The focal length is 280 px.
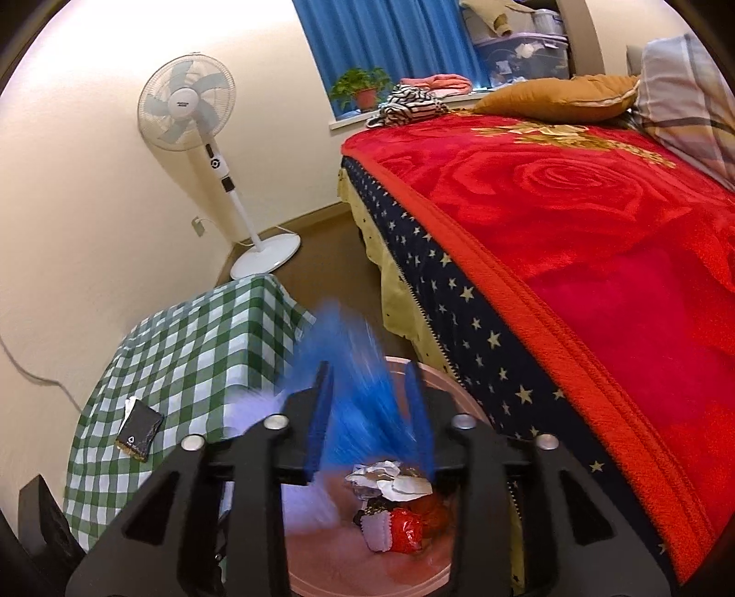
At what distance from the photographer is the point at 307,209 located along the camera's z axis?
1.480 metres

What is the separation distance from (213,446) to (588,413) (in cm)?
14.0

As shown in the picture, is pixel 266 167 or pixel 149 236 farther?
pixel 266 167

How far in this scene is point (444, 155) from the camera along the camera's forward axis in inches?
13.02

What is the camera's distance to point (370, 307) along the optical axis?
35.55 inches

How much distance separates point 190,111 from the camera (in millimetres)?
757

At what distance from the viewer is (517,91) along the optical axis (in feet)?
1.570

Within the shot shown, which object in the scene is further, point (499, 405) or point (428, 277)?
point (428, 277)

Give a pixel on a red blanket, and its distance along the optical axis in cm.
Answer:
(574, 230), 14.7 cm

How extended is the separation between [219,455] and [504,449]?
0.083 metres

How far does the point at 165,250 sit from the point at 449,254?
106.5cm

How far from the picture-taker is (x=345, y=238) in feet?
4.305

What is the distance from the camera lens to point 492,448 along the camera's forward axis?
6.4 cm

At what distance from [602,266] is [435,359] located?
0.682 feet

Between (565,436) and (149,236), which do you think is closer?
(565,436)

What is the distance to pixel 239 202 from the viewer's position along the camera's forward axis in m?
1.165

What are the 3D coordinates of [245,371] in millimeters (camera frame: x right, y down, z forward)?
(-153, 88, 324)

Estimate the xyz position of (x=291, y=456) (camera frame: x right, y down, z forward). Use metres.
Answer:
(-0.021, 0.042, 0.067)

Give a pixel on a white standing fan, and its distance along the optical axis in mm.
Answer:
[202,115], 821 mm
